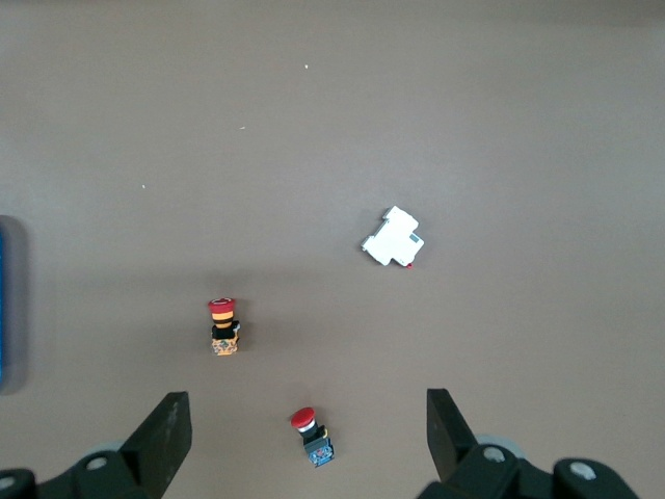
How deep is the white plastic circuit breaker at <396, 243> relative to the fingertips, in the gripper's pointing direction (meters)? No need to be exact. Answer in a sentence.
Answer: The fingertips would draw even with the white plastic circuit breaker at <396, 243> after a forward move of 0.40 meters.
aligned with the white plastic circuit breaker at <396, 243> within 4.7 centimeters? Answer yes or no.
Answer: No
